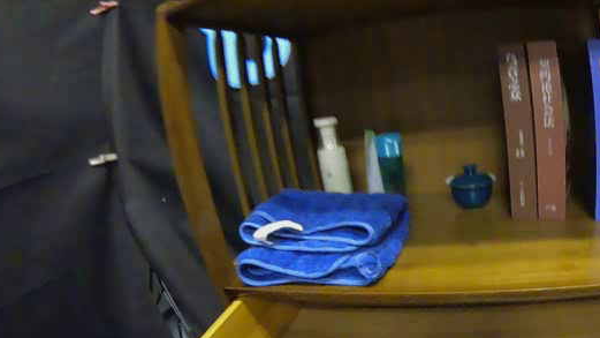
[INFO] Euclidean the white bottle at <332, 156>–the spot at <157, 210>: 101.5 cm.
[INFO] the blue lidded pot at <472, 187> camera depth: 49.1 cm.
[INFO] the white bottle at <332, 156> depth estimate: 57.5 cm.
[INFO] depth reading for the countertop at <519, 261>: 32.5 cm.
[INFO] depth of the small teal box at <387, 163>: 53.5 cm.
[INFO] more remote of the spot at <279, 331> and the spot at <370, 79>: The spot at <370, 79>.
